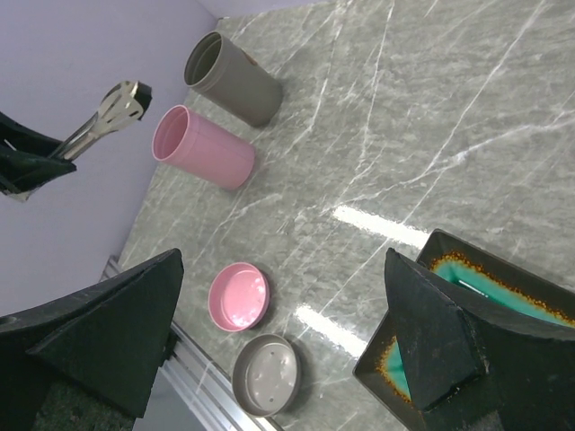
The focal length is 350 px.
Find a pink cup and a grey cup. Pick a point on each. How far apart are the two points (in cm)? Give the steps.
Pink cup: pixel (192, 144), depth ≈ 58.8 cm
Grey cup: pixel (220, 72), depth ≈ 58.6 cm
Gap in the image plane ≈ 12.9 cm
Depth gap = 58.8 - 58.6 = 0.2 cm
Straight-line distance = √(gap in the image plane² + depth gap²) = √(12.9² + 0.2²) = 12.9 cm
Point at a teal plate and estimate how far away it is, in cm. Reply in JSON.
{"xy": [472, 268], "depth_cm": 38.5}
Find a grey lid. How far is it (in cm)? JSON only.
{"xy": [266, 368], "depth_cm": 53.1}
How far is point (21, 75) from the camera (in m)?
0.715
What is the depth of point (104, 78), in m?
0.820
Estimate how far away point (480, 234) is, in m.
0.406
